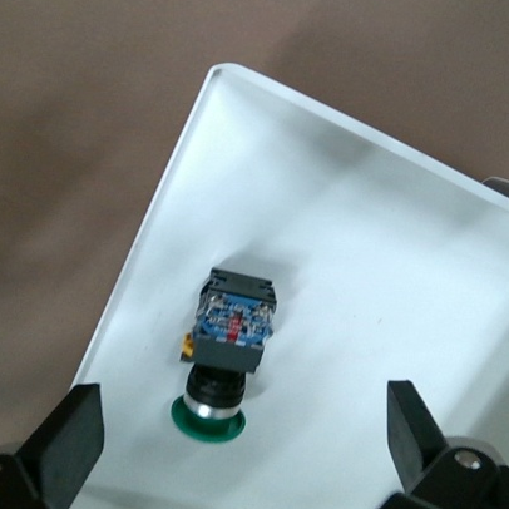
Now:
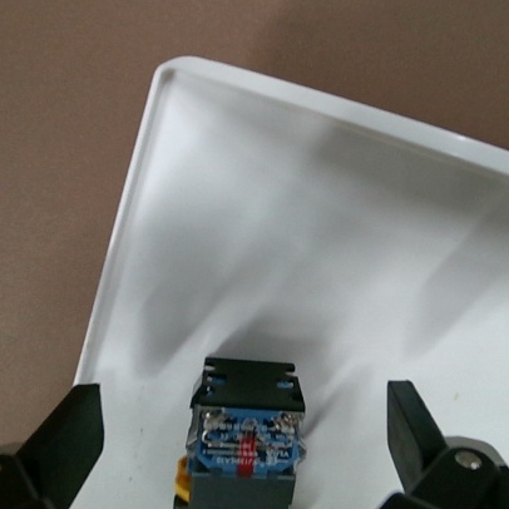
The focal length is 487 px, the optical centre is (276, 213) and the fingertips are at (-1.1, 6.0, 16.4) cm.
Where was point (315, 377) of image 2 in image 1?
[285, 292]
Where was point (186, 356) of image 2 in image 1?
[199, 264]
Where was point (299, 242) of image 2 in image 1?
[290, 200]
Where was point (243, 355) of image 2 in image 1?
[238, 270]
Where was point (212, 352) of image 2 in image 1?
[217, 265]
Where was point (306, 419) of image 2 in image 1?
[275, 316]
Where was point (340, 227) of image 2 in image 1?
[321, 194]
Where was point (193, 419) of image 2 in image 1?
[202, 300]
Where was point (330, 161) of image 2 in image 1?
[325, 150]
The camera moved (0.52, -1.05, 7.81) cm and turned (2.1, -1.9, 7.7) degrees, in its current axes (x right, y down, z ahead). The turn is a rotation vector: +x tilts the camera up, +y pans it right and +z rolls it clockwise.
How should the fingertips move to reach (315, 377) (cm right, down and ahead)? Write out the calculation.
Match in image 1: (285, 292)
Lens distortion: small
With the camera's turn undone = (285, 292) rotated by (-2.1, 1.9, -7.7) degrees = (313, 307)
Parallax in y = 307 - 377 = -70 px
Pixels from centre = 307 - 213 = 94 px
Depth = (focal length * move down - pixels from centre * move ahead) / parallax = (487 * (-1.05) - 94 * 7.81) / (-70) = (-511.35 - 734.14) / (-70) = -1245.49 / (-70) = 17.8 cm
Right of the camera = (x - centre x) * depth / focal length = (315 - 276) * 17.8 / 487 = 1.4 cm
Down from the camera = (y - centre y) * depth / focal length = (377 - 213) * 17.8 / 487 = 6.0 cm
From the fingertips = (right, down, depth) - fingertips = (1.4, 6.0, 17.8) - (-1.1, 6.0, 16.4) = (2.5, 0.0, 1.4) cm
Between the fingers? maybe
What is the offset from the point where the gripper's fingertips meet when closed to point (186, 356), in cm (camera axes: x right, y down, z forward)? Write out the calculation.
Match in image 1: (199, 264)
Lens distortion: small
With the camera's turn undone = (199, 264) rotated by (-2.1, 1.9, -7.7) degrees = (224, 291)
Parallax in y = 291 - 356 = -65 px
Pixels from centre = 291 - 213 = 78 px
Depth = (focal length * move down - pixels from centre * move ahead) / parallax = (487 * (-1.05) - 78 * 7.81) / (-65) = (-511.35 - 609.18) / (-65) = -1120.53 / (-65) = 17.2 cm
Right of the camera = (x - centre x) * depth / focal length = (186 - 276) * 17.2 / 487 = -3.2 cm
Down from the camera = (y - centre y) * depth / focal length = (356 - 213) * 17.2 / 487 = 5.1 cm
From the fingertips = (right, down, depth) - fingertips = (-3.2, 5.1, 17.2) - (-1.1, 6.0, 16.4) = (-2.1, -0.9, 0.8) cm
Between the fingers? maybe
